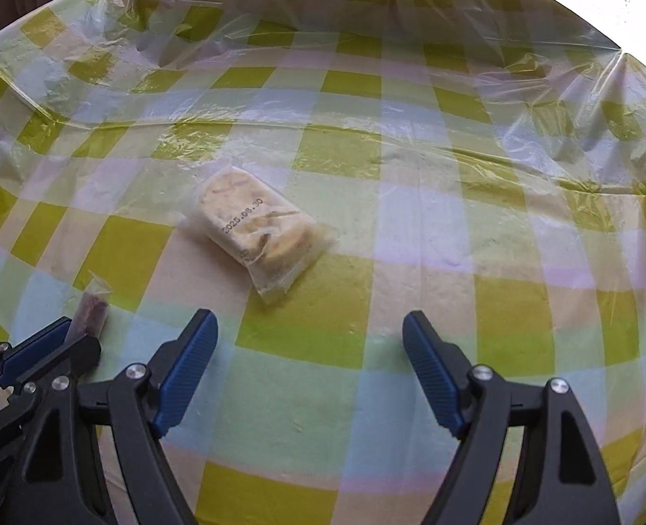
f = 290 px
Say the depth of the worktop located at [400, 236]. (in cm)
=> about 15.2 centimetres
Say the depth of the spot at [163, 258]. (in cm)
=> about 14.1 centimetres
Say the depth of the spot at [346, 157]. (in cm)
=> about 18.2 centimetres
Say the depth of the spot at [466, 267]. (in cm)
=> about 14.4 centimetres
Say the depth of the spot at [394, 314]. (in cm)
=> about 13.1 centimetres
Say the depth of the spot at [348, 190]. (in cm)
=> about 16.7 centimetres
